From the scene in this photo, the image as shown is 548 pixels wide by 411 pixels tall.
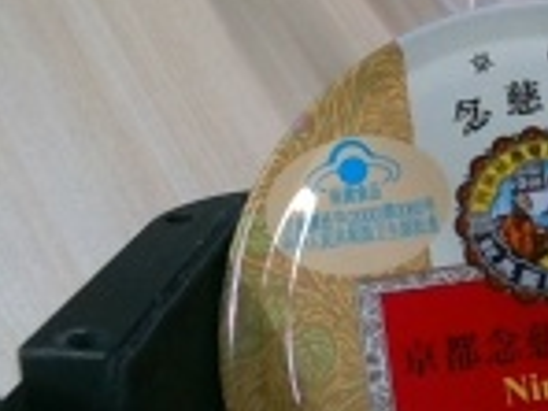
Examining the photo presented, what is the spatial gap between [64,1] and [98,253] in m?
0.084

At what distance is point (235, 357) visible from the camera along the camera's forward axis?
0.270ft

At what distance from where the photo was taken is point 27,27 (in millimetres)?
272

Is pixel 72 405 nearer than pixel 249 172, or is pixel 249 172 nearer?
pixel 72 405

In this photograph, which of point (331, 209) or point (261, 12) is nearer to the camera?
point (331, 209)

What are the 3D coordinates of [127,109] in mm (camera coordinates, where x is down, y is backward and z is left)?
(-29, -258, 42)

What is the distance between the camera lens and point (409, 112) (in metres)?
0.078

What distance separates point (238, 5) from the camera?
0.263 m

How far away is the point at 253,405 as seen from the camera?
3.19 inches

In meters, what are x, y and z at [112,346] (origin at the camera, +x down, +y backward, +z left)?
(0.011, -0.071, 0.012)

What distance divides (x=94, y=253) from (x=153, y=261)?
16.5cm

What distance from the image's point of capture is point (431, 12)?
251 mm

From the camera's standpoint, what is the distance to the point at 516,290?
0.243 feet

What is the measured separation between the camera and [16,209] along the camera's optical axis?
254 millimetres

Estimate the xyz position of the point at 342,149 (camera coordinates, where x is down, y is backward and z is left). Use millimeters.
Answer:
(-6, -80, -7)

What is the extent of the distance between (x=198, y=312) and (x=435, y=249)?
0.024 m

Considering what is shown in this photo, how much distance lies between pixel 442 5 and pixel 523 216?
0.625 feet

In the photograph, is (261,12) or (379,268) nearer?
(379,268)

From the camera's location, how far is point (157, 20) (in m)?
0.266
